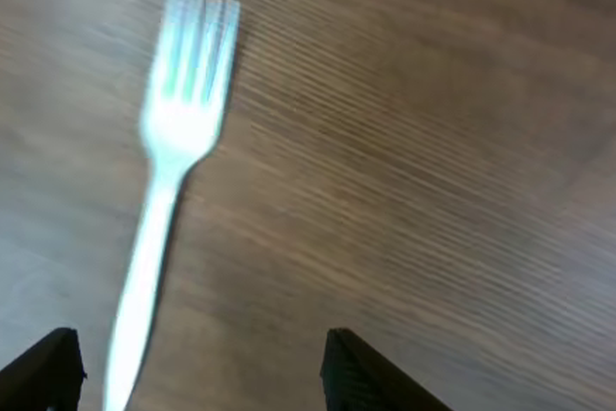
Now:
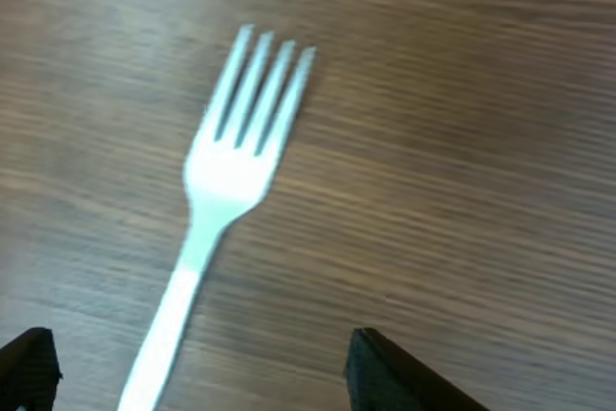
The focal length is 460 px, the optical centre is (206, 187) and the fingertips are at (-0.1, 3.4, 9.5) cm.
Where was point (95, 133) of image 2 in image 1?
[57, 75]
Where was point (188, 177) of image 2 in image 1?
[142, 130]
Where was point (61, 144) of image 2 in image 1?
[23, 79]
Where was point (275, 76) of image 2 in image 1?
[209, 39]
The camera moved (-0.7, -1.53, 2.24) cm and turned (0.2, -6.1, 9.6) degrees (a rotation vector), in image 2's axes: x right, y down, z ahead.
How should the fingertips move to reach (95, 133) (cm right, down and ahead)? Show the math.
In image 1: (57, 75)
Lens distortion: small
Corrected for the turn = (57, 75) rotated by (-0.2, 6.1, -9.6) degrees = (94, 102)
Disparity in y = 102 - 133 = -31 px
Pixels from centre = 102 - 187 = -85 px
Depth = (focal length · move down - pixels from centre · move ahead) / disparity = (460 · (-1.53) - (-85) · 2.24) / (-31) = (-703.8 - (-190.4)) / (-31) = -513.4 / (-31) = 16.6 cm
Right of the camera = (x - centre x) · depth / focal length = (95 - 206) · 16.6 / 460 = -4.0 cm
Down from the camera = (y - centre y) · depth / focal length = (133 - 187) · 16.6 / 460 = -1.9 cm
Offset = (right, down, depth) - fingertips = (-4.0, -1.9, 16.6) - (-0.1, 3.4, 9.5) = (-3.9, -5.3, 7.1) cm
Between the fingers? no
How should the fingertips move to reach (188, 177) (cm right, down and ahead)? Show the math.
In image 1: (142, 130)
Lens distortion: small
Corrected for the turn = (142, 130) rotated by (-0.2, 6.1, -9.6) degrees = (183, 139)
Disparity in y = 139 - 177 = -38 px
Pixels from centre = 139 - 187 = -48 px
Depth = (focal length · move down - pixels from centre · move ahead) / disparity = (460 · (-1.53) - (-48) · 2.24) / (-38) = (-703.8 - (-107.52)) / (-38) = -596.28 / (-38) = 15.7 cm
Right of the camera = (x - centre x) · depth / focal length = (188 - 206) · 15.7 / 460 = -0.6 cm
Down from the camera = (y - centre y) · depth / focal length = (177 - 187) · 15.7 / 460 = -0.3 cm
Offset = (right, down, depth) - fingertips = (-0.6, -0.3, 15.7) - (-0.1, 3.4, 9.5) = (-0.5, -3.7, 6.2) cm
Between the fingers? no
